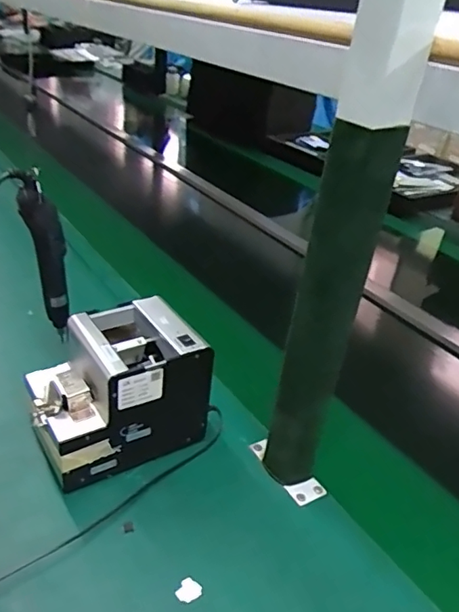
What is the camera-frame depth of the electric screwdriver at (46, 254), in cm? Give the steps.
Edges: (20, 170), (65, 335)
Real span across the view ≈ 21.7 cm
Span in pixels = √((65 − 20)² + (335 − 170)²) = 171 px
Focal length ≈ 530 px
Distance = focal length × real span / span in pixels = 530 × 21.7 / 171 = 67.3 cm
